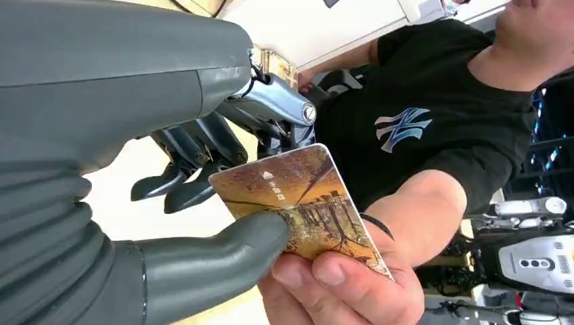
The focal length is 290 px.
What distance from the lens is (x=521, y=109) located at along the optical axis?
49.5 cm

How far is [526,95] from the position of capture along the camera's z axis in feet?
1.617

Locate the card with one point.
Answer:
(297,196)

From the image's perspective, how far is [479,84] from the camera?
51.9 cm

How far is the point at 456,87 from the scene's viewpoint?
0.537 m
